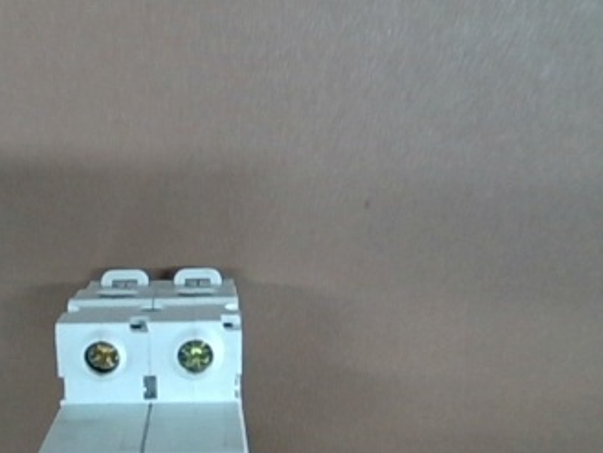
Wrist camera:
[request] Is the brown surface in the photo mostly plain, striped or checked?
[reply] Mostly plain
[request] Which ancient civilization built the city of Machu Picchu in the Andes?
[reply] The Inca civilization built Machu Picchu.
[request] Is the circuit breaker at (x=147, y=437) set back farther from the camera than point (x=547, y=281)? Return a boolean.
[reply] false
[request] Quick one: depth of point (x=545, y=131)? No need to be exact. Don't use digits.
[reply] seven inches
[request] From this vantage point, how far off is point (x=558, y=255)? No need to be exact. Don't use digits.
[reply] seven inches
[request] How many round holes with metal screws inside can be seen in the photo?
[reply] Two
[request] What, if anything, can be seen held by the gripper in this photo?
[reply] Nothing; no gripper is visible
